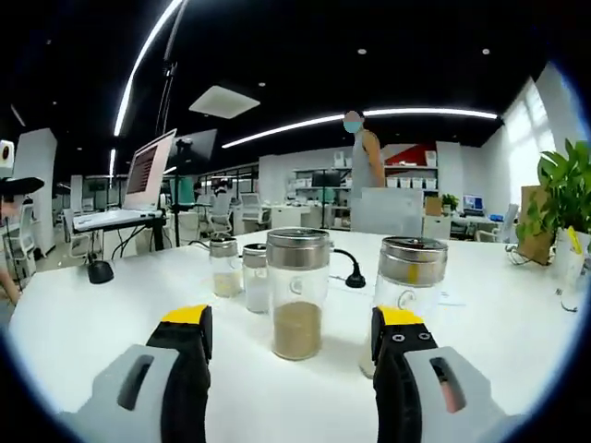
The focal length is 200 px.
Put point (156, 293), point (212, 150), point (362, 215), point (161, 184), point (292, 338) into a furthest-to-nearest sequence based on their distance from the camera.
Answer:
point (212, 150) > point (362, 215) > point (161, 184) > point (156, 293) > point (292, 338)

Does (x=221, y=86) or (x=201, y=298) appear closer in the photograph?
(x=201, y=298)

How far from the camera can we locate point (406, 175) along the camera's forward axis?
4135 mm

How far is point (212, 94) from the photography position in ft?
7.632

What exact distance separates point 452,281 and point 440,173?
4.752m

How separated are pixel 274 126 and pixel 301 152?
1.385 m

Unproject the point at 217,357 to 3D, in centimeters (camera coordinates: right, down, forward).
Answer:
(-7.5, 13.5, 14.7)

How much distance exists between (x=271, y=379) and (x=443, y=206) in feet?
9.739

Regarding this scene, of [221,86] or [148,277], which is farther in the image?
[221,86]

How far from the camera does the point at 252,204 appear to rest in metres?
3.779

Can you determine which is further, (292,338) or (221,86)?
(221,86)

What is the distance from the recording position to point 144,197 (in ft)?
1.508

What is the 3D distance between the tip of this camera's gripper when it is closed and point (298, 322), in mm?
40

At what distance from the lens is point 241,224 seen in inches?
152.95

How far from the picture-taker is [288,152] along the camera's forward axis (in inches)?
209.18

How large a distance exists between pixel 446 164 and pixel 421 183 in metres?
0.863

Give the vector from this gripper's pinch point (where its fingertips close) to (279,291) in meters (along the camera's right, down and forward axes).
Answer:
(-0.023, 0.002, 0.024)

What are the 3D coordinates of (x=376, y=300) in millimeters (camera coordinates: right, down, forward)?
(63, 60, 130)

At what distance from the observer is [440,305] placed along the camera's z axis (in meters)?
0.216

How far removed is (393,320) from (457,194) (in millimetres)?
5012

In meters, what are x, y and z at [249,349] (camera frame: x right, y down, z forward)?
(-0.046, 0.134, 0.167)

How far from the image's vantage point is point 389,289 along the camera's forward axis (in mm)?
116

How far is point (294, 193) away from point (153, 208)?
5005 millimetres

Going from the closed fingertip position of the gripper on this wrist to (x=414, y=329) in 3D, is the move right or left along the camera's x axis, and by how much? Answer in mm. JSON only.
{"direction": "right", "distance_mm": 48}

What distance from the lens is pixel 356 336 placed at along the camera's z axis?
0.611ft

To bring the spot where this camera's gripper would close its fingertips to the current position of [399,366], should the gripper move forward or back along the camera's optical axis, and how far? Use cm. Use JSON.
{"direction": "back", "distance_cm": 7.8}

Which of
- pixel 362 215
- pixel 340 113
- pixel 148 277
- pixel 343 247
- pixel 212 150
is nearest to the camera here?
pixel 148 277
